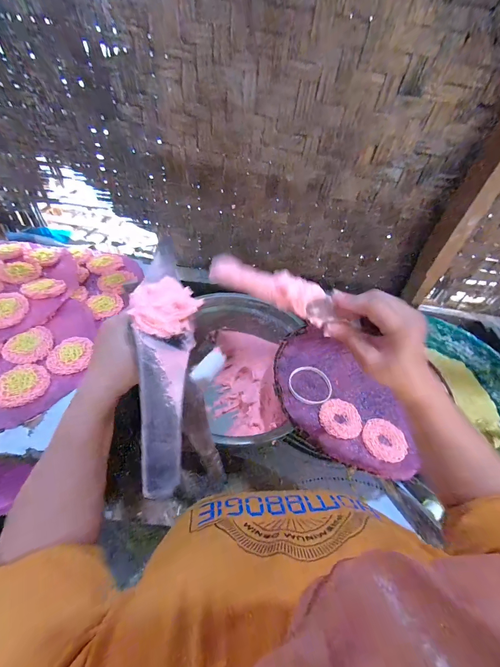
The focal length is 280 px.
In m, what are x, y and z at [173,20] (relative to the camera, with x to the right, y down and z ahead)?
(-0.150, -0.615, 0.557)

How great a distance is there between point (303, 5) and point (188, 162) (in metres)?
0.381

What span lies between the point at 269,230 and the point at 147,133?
1.303ft

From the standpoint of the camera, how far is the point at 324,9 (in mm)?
517

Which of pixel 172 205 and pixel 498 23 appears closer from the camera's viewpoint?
pixel 498 23

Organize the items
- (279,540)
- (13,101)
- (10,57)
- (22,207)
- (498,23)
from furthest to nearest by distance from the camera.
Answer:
(22,207), (13,101), (10,57), (498,23), (279,540)

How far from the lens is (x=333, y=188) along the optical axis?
73.9cm

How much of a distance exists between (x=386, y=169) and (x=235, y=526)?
2.643ft

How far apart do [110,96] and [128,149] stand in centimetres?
11.0

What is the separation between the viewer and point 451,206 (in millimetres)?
709

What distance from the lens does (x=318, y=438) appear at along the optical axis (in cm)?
52.5

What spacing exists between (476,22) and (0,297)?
1.023 m

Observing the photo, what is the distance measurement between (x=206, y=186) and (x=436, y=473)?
0.810 metres

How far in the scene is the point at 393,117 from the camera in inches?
24.46

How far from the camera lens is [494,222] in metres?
0.774

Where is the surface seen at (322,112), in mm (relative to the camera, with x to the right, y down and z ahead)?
(161, -491, 628)

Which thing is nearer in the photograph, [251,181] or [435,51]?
[435,51]

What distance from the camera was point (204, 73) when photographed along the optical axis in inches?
24.10

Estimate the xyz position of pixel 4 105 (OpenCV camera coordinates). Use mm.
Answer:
(-623, -580, 720)

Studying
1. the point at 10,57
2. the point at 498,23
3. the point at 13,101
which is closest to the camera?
the point at 498,23

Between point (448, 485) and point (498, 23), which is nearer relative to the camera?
point (448, 485)

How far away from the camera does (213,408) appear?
724 mm

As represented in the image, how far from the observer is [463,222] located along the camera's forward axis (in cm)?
71.0
